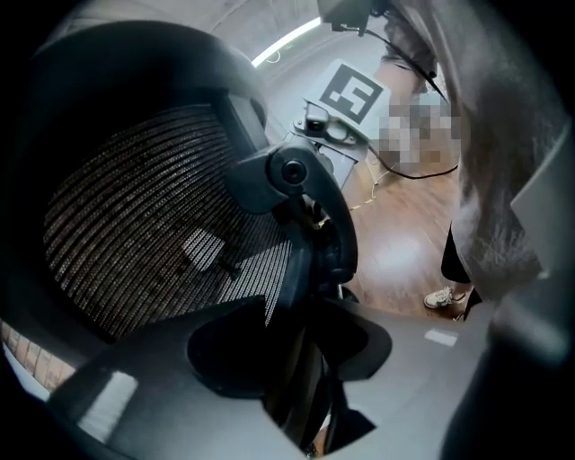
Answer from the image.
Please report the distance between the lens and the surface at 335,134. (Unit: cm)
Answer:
14.3 centimetres.
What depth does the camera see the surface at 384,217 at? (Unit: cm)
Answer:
119.5 centimetres.
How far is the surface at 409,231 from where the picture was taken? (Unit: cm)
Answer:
92.3 centimetres.
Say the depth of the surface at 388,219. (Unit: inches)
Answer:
45.3 inches.
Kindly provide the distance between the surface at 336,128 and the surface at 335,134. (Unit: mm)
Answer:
8 millimetres.
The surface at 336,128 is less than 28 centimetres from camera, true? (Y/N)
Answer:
Y.
